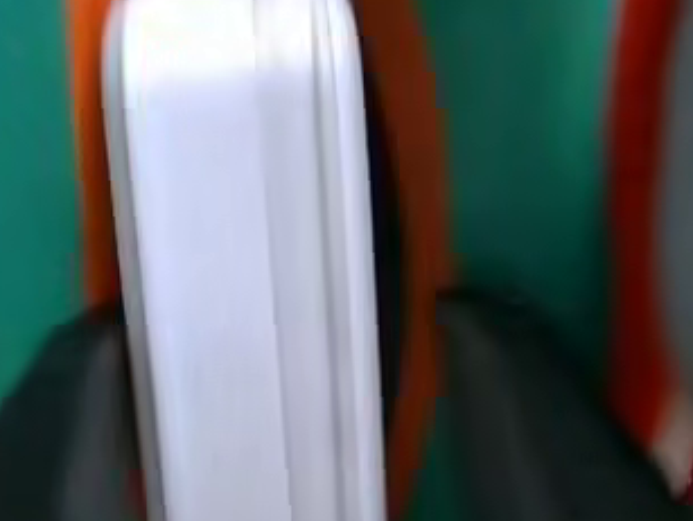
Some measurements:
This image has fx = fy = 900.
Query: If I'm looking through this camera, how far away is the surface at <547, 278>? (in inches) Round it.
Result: approx. 4 inches
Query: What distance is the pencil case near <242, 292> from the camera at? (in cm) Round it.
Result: approx. 10 centimetres
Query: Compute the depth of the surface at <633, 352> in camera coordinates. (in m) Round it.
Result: approx. 0.11 metres
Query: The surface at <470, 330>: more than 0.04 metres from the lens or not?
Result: yes
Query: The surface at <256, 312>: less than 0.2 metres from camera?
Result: yes
